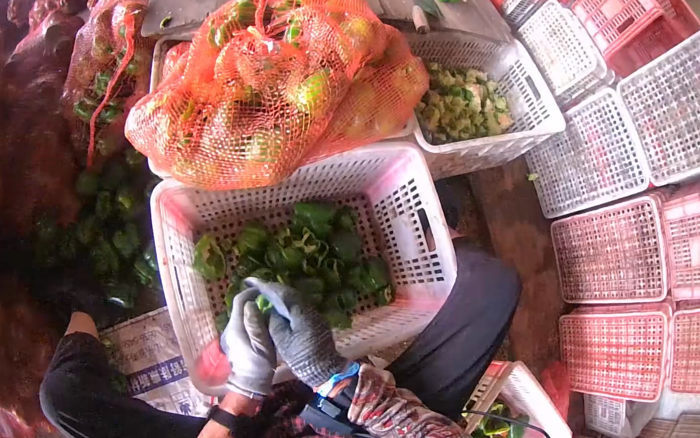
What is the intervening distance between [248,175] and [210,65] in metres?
0.182

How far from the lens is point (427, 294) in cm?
69.2

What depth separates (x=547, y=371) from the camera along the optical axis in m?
0.850

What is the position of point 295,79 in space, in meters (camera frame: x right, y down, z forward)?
(-0.074, -0.187, 0.367)

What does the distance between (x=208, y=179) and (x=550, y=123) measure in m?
0.920

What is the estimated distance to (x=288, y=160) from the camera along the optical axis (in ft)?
1.308

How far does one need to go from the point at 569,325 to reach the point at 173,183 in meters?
1.379

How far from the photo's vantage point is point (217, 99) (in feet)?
1.127

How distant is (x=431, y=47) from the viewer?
2.549 ft

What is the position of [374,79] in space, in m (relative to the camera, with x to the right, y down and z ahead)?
(0.038, -0.224, 0.445)

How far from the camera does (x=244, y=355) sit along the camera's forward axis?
34.2 centimetres

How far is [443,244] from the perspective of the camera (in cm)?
60.0

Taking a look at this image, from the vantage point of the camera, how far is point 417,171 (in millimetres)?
627

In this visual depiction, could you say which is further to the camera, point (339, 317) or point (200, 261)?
point (339, 317)

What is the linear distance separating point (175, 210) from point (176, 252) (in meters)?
0.090

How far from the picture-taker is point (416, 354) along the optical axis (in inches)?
17.39

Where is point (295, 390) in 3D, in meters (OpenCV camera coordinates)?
(-0.093, 0.286, 0.438)

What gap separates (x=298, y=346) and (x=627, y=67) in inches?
54.37

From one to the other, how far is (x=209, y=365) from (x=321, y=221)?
441mm
